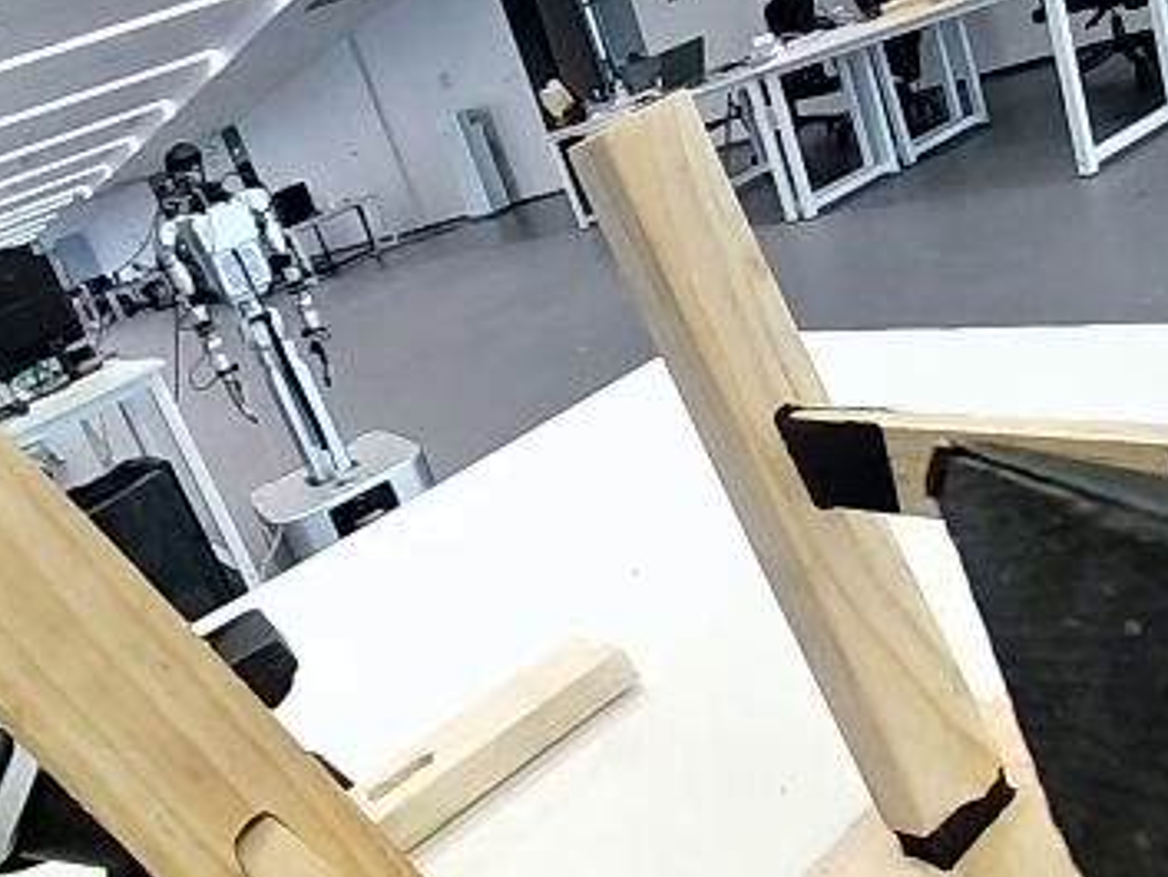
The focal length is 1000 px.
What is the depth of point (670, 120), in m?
0.272
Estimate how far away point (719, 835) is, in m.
0.340
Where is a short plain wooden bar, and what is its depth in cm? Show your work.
Location: (703, 282)
Edges: (626, 121), (952, 816)
Size in pixels = √((952 - 626)² + (816 - 121)²) = 768 px
Real size ≈ 21.2 cm
Depth = focal length · real size / size in pixels = 1000 · 21.2 / 768 = 27.6 cm
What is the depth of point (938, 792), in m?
0.281
